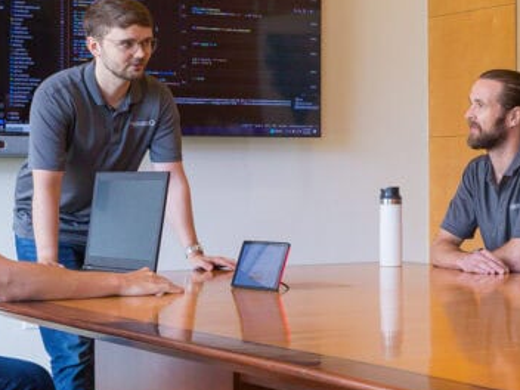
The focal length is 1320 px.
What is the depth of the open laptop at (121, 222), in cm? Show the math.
Opposite edges: (126, 171), (126, 272)
Real span ≈ 25.3 cm
Span in the image = 272 − 171 = 101 px
Depth = focal length × real span / span in the image = 1320 × 25.3 / 101 = 330.7 cm
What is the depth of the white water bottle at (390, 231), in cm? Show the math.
Opposite edges: (390, 185), (390, 267)
Real span ≈ 23.5 cm
Span in the image = 267 − 185 = 82 px
Depth = focal length × real span / span in the image = 1320 × 23.5 / 82 = 378.3 cm
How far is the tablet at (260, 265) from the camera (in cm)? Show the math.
Opposite edges: (235, 265), (286, 265)
Real span ≈ 12.1 cm
Span in the image = 286 − 235 = 51 px
Depth = focal length × real span / span in the image = 1320 × 12.1 / 51 = 313.2 cm
